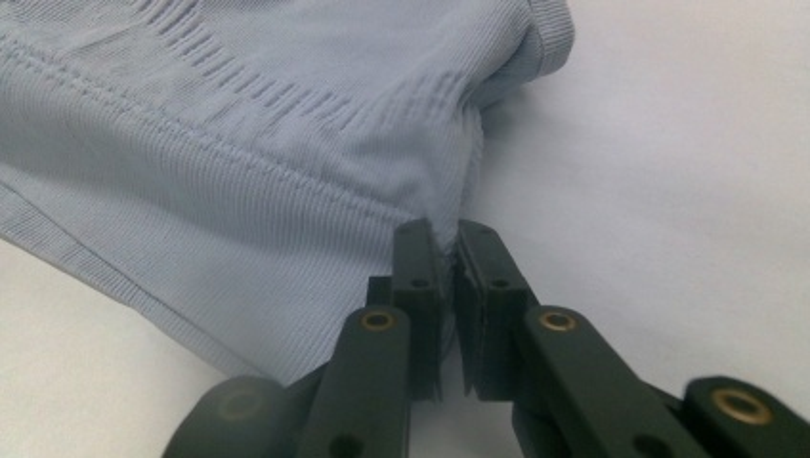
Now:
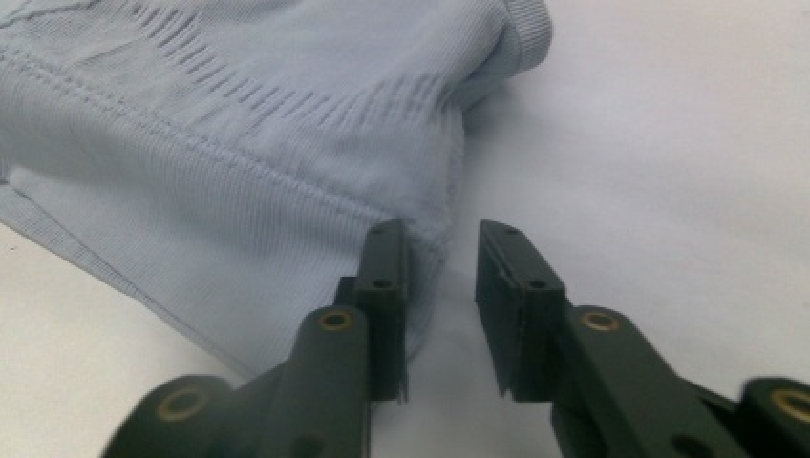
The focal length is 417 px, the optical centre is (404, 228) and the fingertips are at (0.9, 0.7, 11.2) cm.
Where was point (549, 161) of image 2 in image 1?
[563, 165]
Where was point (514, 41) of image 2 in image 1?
[537, 43]
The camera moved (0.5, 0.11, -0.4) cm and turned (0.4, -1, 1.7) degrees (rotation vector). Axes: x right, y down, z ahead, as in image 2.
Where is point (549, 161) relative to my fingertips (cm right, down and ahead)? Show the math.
Same point in image 1: (563, 165)
Lens distortion: small
Corrected for the turn = (563, 165) rotated by (-0.4, 1, -1.7) degrees = (569, 163)
Parallax in x = 569 - 549 = 20 px
Pixels from centre = 569 - 404 = 165 px
Depth = (focal length × move right - pixels from centre × move ahead) / parallax = (417 × 0.5 - 165 × (-0.4)) / 20 = (208.5 - (-66)) / 20 = 274.5 / 20 = 13.7 cm
Right of the camera = (x - centre x) × depth / focal length = (549 - 404) × 13.7 / 417 = 4.8 cm
Down from the camera = (y - centre y) × depth / focal length = (161 - 228) × 13.7 / 417 = -2.2 cm
Offset = (right, down, depth) - fingertips = (4.8, -2.2, 13.7) - (0.9, 0.7, 11.2) = (3.9, -2.9, 2.5) cm
Would closing now pinch that exact spot? no
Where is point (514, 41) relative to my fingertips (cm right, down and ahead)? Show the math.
Same point in image 1: (537, 43)
Lens distortion: small
Corrected for the turn = (537, 43) rotated by (-0.4, 1, -1.7) degrees = (539, 41)
Parallax in x = 539 - 514 = 25 px
Pixels from centre = 539 - 404 = 135 px
Depth = (focal length × move right - pixels from centre × move ahead) / parallax = (417 × 0.5 - 135 × (-0.4)) / 25 = (208.5 - (-54)) / 25 = 262.5 / 25 = 10.5 cm
Right of the camera = (x - centre x) × depth / focal length = (514 - 404) × 10.5 / 417 = 2.8 cm
Down from the camera = (y - centre y) × depth / focal length = (41 - 228) × 10.5 / 417 = -4.7 cm
Offset = (right, down, depth) - fingertips = (2.8, -4.7, 10.5) - (0.9, 0.7, 11.2) = (1.9, -5.4, -0.7) cm
Would closing now pinch that exact spot? no
